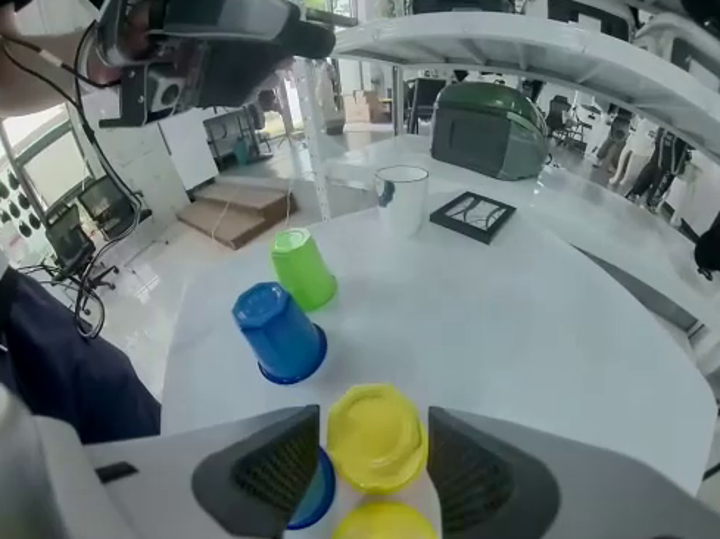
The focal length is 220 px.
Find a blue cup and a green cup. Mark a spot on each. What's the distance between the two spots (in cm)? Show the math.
Blue cup: pixel (289, 346), depth ≈ 17.4 cm
Green cup: pixel (302, 273), depth ≈ 22.6 cm
Offset in the image plane ≈ 6.7 cm
Depth offset = 22.6 − 17.4 = 5.2 cm
Total distance = √(offset in the image plane² + depth offset²) = √(6.7² + 5.2²) = 8.5 cm
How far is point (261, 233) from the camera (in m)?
1.687
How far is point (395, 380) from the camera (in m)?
0.194
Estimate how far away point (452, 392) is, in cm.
18.3
